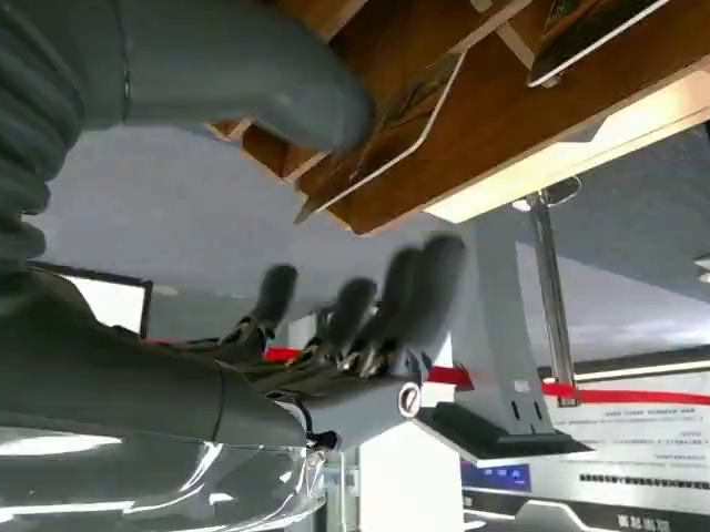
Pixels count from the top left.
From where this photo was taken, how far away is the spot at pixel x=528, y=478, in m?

That's 7.495m.

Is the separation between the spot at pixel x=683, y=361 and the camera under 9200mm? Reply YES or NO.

YES

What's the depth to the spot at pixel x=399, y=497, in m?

It's 3.191m away.

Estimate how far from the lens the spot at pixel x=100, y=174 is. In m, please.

Somewhere near 1.893m.

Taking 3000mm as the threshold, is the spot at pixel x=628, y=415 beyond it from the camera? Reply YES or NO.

YES

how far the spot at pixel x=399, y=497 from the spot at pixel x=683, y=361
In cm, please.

They're about 497.4cm apart.

